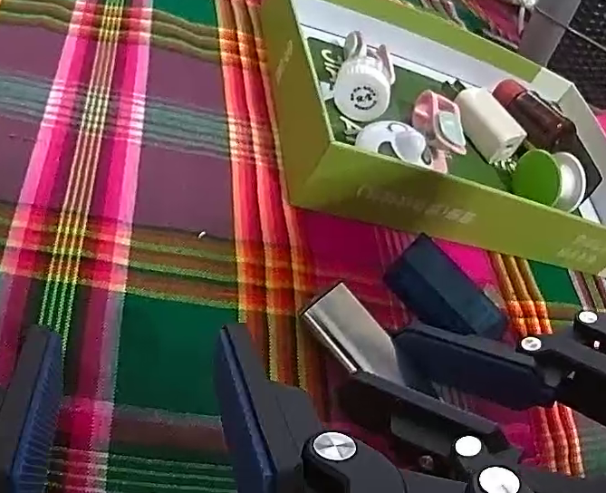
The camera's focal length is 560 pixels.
The segment joining the surface at x=226, y=382 and the surface at x=64, y=207 has a length of 9.8 cm.
The segment joining the surface at x=58, y=91 and the surface at x=514, y=396 has a length of 20.2 cm.
The segment joining the surface at x=483, y=426 and the surface at x=177, y=42 has a length of 21.0 cm.
From the camera's viewpoint, the closer of the surface at x=514, y=396 and the surface at x=226, y=382 is the surface at x=226, y=382.
The range from the camera to the surface at x=483, y=426 is 14.3 cm.
The distance between the lens and the surface at x=64, y=207 is 17.0 cm.
Along the viewing axis, the surface at x=177, y=42 lies beyond the surface at x=440, y=362 by 6.8 cm.
